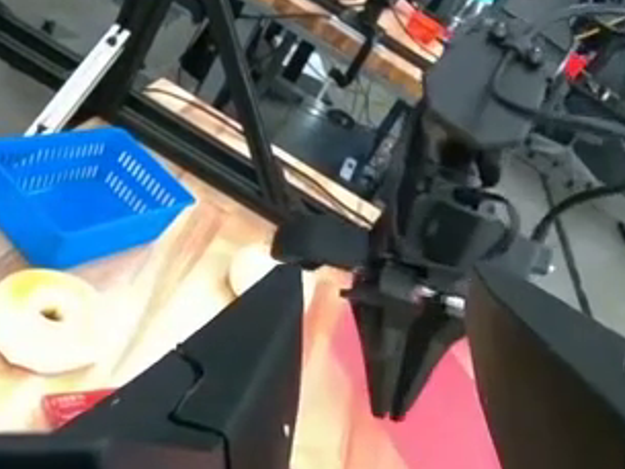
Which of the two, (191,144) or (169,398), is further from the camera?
(191,144)

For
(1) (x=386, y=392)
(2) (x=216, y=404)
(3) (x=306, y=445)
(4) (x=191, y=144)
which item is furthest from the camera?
(4) (x=191, y=144)

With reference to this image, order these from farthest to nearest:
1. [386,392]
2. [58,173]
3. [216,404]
[58,173], [386,392], [216,404]

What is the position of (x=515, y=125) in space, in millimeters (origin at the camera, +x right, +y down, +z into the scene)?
(106, -57, 343)

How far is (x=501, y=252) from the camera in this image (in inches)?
14.32

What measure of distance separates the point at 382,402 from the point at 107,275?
0.888 feet

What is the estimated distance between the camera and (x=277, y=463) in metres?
0.083

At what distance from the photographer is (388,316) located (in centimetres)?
39.3

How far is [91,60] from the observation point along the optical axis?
0.689 m

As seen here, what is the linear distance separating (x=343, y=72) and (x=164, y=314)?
4.047 ft

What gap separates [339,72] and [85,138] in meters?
1.156

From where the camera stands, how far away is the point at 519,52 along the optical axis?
347mm

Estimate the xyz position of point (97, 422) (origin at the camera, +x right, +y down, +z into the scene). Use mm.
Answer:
(-19, 17, 61)

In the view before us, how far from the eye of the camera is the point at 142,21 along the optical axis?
0.699 metres

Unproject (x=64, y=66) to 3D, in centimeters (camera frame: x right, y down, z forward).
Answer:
(-28.3, -19.3, 76.2)

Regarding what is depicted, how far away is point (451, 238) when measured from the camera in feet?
1.199

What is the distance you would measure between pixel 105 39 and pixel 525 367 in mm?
696

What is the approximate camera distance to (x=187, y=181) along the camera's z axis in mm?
738

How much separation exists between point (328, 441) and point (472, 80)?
0.327 meters

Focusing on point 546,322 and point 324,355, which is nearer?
point 546,322

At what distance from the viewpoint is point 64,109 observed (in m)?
0.666

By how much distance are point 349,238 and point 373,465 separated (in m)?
0.252

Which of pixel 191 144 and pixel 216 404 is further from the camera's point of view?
pixel 191 144
